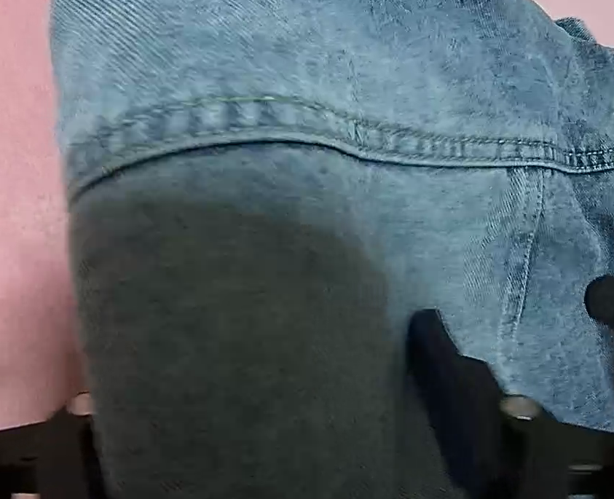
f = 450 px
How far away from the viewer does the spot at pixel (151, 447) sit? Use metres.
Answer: 0.066 metres.
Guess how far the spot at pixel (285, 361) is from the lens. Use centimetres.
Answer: 7.6 centimetres.
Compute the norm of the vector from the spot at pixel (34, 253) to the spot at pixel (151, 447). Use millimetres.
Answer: 84 millimetres.
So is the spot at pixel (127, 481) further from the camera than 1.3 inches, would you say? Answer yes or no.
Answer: Yes.
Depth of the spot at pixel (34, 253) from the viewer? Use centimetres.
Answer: 11.9 centimetres.
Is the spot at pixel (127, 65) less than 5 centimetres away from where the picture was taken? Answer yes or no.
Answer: No.
